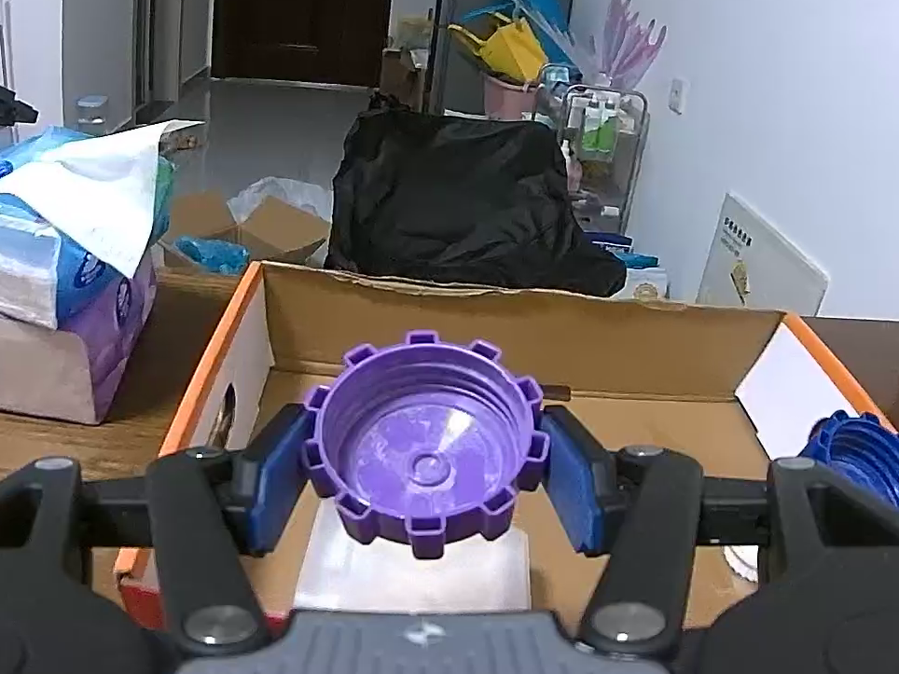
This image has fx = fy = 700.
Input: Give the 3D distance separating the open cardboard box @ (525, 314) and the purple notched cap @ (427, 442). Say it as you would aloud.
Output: Twenty-six centimetres
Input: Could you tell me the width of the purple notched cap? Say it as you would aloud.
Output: Five centimetres
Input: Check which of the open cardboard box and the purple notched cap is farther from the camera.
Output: The open cardboard box
